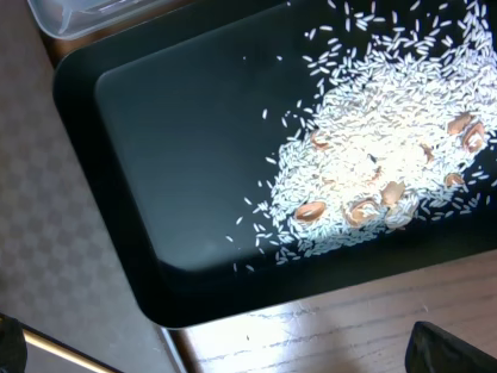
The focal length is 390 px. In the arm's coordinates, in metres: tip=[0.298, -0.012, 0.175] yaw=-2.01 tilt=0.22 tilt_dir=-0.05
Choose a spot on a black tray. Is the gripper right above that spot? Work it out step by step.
Black tray: pixel (168, 88)
Where the gripper would land: (234, 204)
Gap right in the picture ≈ -0.046 m
Gap up in the picture ≈ 0.078 m
Picture right, in the arm's axes = (cos(yaw), sin(yaw)) = (cos(-2.01), sin(-2.01)) = (-0.425, -0.905)
Picture up, in the arm's axes = (-sin(yaw), cos(yaw)) = (0.905, -0.425)
Move = gap right * picture right + gap up * picture up = -0.046 * (-0.425, -0.905) + 0.078 * (0.905, -0.425) = (0.090, 0.008) m
Target = tip + move = (0.298, -0.012) + (0.090, 0.008) = (0.388, -0.004) m
Distance to move = sqrt(0.090^2 + 0.008^2) = 0.090 m
Lined up (within 0.02 m)? 0.090 >= 0.02, so no
